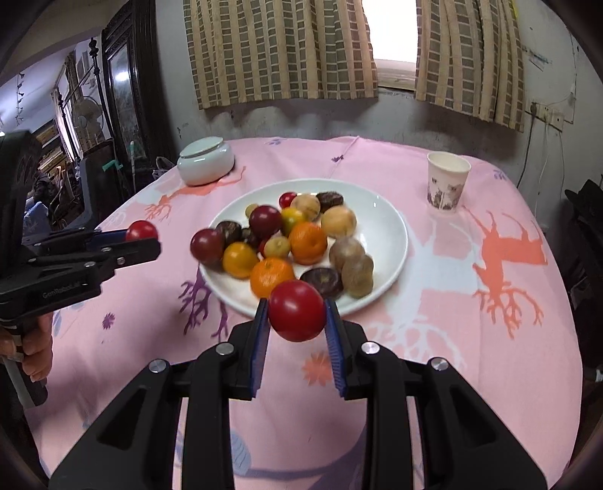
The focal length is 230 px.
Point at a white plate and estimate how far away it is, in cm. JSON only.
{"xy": [381, 233], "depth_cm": 28.2}
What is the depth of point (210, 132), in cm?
118.8
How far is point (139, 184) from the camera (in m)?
1.345
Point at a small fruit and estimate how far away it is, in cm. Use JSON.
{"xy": [239, 259], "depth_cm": 24.3}
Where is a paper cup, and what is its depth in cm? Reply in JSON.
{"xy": [449, 170], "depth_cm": 25.4}
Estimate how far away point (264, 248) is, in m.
0.265
